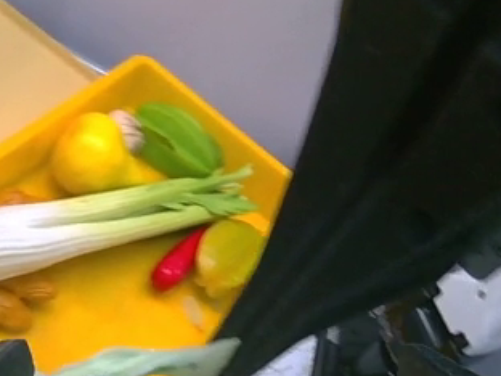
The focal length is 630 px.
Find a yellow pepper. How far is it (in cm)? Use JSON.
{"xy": [93, 161], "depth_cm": 53.8}
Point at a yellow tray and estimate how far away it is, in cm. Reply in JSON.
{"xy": [108, 306], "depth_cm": 53.8}
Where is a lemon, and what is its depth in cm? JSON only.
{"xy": [228, 251], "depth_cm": 57.4}
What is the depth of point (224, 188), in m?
0.616
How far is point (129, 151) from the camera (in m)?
0.606
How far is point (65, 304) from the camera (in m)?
0.519
